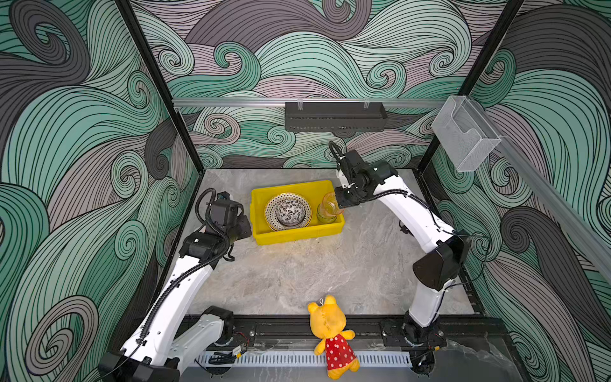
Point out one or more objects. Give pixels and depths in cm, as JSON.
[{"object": "dotted plate yellow rim", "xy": [285, 211], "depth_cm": 95.9}, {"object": "black leaf patterned bowl", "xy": [290, 212], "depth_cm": 96.5}, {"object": "yellow plush bear red dress", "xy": [328, 321], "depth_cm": 70.3}, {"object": "white slotted cable duct", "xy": [384, 358], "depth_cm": 71.2}]
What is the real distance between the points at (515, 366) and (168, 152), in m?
1.416
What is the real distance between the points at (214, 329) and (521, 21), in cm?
127.2
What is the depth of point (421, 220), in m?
0.493
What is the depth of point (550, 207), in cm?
59.8
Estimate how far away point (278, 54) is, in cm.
84.5
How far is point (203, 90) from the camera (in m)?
0.952
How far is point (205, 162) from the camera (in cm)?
124.1
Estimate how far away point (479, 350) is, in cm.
71.2
